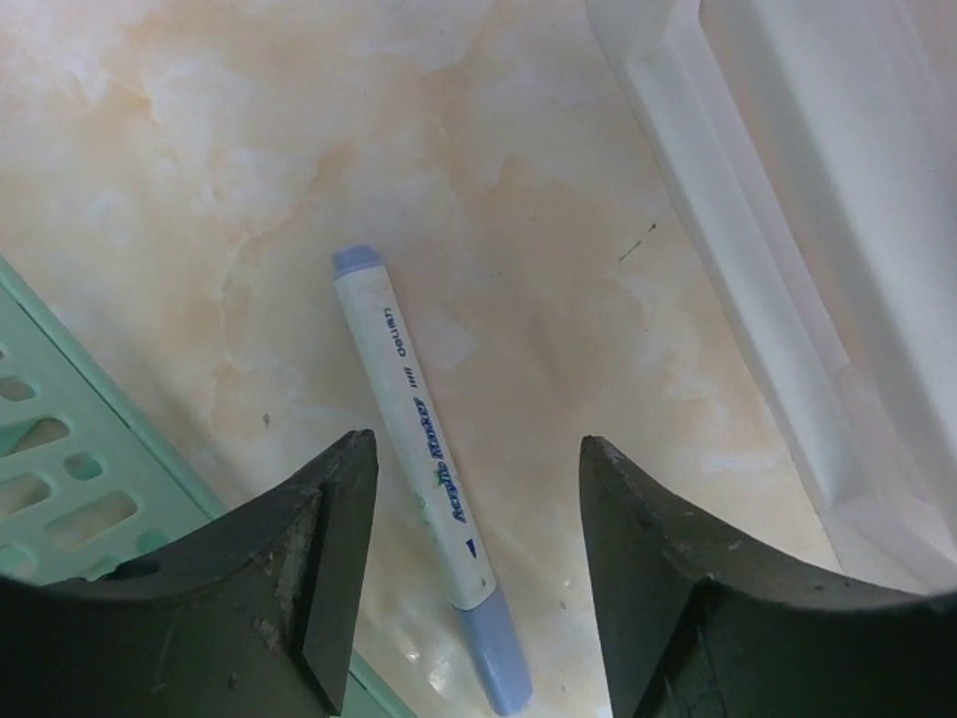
The approach-axis offset between the TCP and the blue-capped highlighter at pixel (361, 281) is 3.5 centimeters.
To center on the blue-capped highlighter at pixel (361, 281), the arm must translate left.
